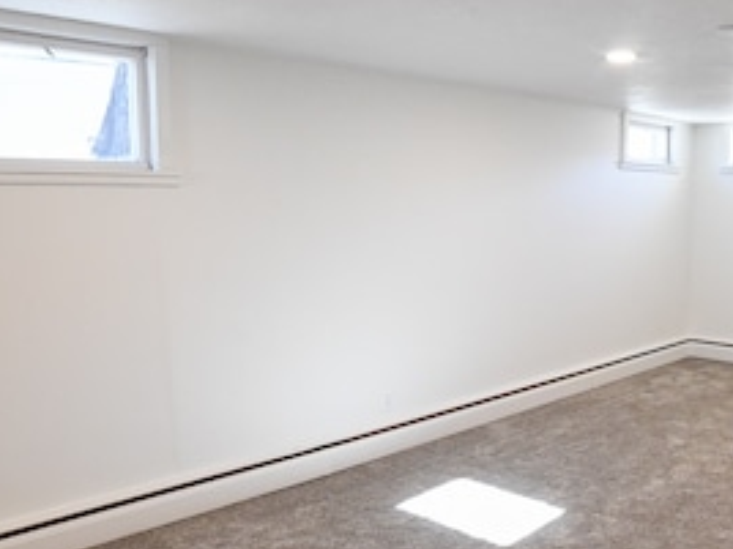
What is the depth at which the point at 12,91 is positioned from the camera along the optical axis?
3612 mm

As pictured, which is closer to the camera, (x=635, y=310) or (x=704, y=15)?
(x=704, y=15)

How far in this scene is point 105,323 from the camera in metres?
3.75

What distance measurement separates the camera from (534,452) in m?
4.39

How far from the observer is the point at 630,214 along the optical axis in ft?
20.5

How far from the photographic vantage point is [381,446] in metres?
4.54

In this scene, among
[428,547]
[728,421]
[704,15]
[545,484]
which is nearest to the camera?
[704,15]

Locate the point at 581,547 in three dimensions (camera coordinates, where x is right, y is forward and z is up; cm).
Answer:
(95, 313, -121)

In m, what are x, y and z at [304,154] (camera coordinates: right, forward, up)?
(-0.28, 4.27, 0.65)

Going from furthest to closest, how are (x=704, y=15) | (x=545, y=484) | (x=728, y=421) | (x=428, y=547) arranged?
(x=728, y=421), (x=545, y=484), (x=428, y=547), (x=704, y=15)

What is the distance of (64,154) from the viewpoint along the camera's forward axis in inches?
145

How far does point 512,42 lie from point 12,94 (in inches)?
84.1

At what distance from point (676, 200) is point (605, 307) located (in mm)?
1432

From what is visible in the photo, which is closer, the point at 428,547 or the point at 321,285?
the point at 428,547

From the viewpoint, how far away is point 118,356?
3793mm

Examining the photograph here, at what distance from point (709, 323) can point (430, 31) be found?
15.9ft

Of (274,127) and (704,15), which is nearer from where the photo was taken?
(704,15)

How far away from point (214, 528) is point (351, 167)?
2.04 meters

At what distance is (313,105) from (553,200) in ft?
7.15

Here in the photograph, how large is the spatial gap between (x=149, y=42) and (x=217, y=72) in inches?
13.4

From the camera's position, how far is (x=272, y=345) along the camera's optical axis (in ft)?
13.8

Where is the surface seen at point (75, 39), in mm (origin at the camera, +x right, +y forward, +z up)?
(-1183, 3641, 1006)

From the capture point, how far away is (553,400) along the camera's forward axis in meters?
5.50
